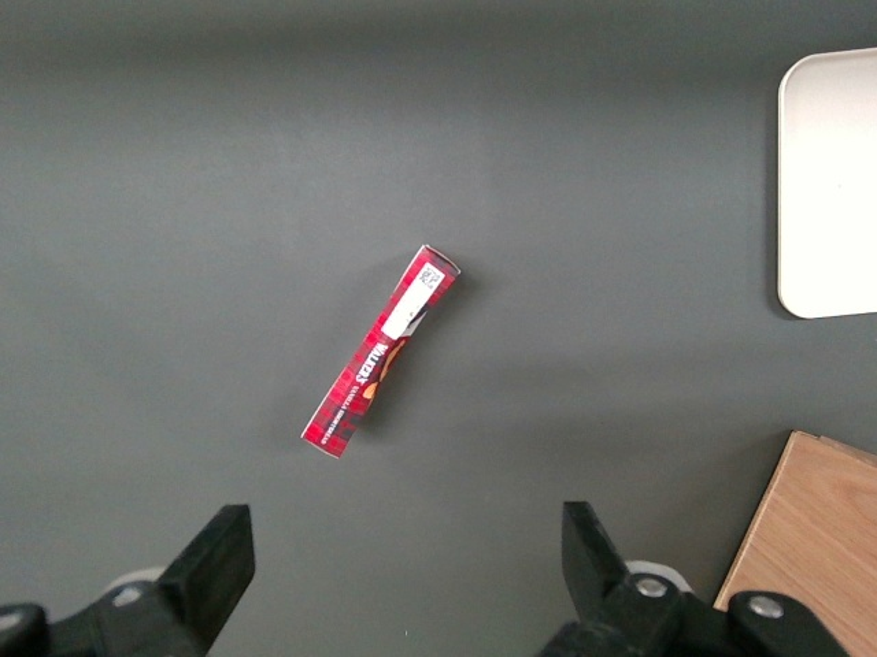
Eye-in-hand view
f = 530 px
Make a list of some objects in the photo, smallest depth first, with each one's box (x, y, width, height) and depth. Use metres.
red snack box: [301, 245, 159, 212]; 0.477 m
white plastic tray: [778, 48, 99, 270]; 0.533 m

